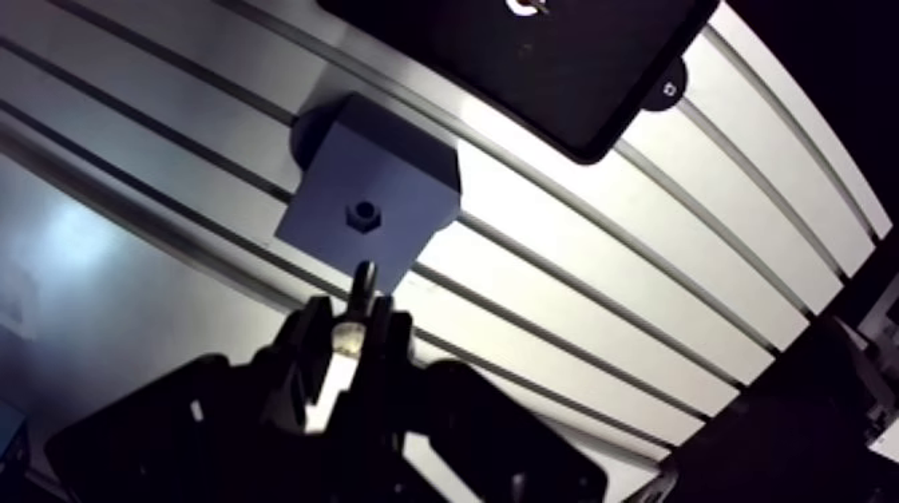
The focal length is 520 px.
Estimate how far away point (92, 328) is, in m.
0.38
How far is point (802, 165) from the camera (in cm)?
31.5
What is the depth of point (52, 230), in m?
0.33
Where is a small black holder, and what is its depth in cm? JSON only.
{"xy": [379, 194], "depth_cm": 25.5}
